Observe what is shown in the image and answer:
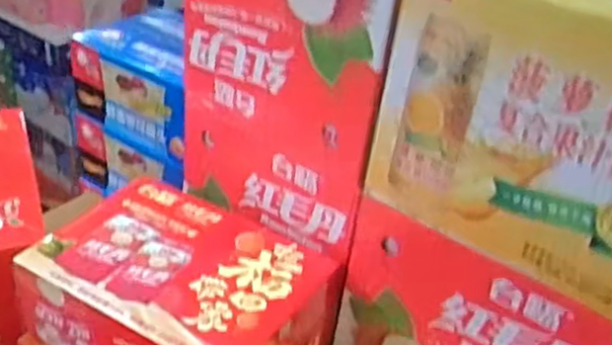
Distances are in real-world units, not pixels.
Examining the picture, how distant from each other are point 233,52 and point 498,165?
30.4 centimetres

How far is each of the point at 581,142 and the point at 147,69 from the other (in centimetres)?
71.5

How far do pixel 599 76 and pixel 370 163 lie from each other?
22.3cm

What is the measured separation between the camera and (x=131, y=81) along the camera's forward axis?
1.096 meters

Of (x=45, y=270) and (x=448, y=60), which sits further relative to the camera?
(x=45, y=270)

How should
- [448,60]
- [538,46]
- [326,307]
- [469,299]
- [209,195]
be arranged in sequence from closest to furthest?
1. [538,46]
2. [448,60]
3. [469,299]
4. [326,307]
5. [209,195]

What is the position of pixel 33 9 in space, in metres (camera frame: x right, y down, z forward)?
(-0.886, -0.523, 2.307)

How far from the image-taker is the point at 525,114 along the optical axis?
55.8 cm

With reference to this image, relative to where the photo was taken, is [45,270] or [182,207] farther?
[182,207]

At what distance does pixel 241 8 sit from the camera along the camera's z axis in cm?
72.4

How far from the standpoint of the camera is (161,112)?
109.4 centimetres

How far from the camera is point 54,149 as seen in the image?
2564 millimetres

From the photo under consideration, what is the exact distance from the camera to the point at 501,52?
1.821 ft

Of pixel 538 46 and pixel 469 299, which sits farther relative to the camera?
pixel 469 299

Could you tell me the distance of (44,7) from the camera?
2.285 metres

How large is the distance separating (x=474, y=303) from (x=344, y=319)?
167mm

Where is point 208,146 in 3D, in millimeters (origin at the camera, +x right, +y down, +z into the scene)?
(-115, -29, 838)

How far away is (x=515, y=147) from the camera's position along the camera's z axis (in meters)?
0.573

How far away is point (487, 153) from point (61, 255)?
42.3 cm

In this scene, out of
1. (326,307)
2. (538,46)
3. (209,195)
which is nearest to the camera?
(538,46)

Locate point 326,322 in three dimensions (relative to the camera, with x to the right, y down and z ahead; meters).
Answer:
(0.021, 0.162, 0.757)

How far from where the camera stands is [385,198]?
68.1cm

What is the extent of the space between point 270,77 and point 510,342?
33.9cm
